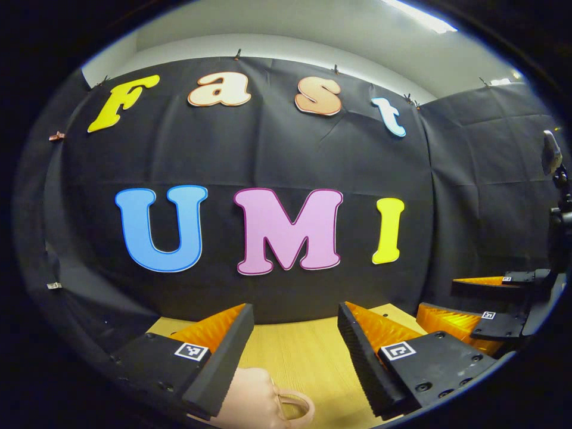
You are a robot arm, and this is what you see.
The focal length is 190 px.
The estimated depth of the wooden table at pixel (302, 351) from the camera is 0.44 m.
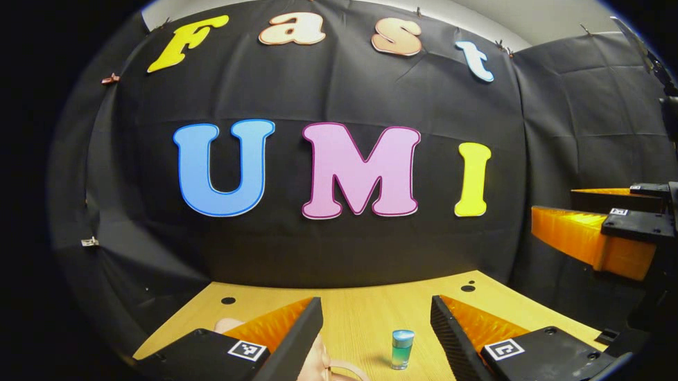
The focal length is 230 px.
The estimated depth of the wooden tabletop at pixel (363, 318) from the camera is 0.54 m.
